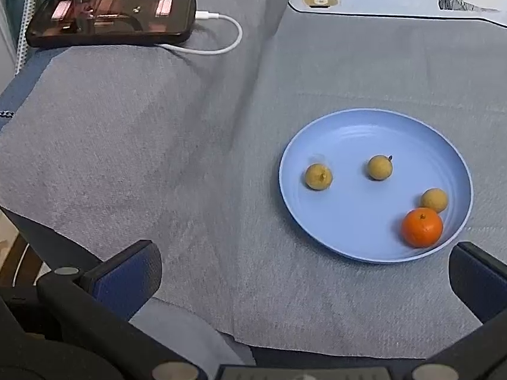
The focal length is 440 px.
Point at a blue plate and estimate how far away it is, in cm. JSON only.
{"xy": [321, 235], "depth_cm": 41.5}
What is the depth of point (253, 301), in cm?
37.2
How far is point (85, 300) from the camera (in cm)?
7.8
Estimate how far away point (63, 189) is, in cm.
26.5
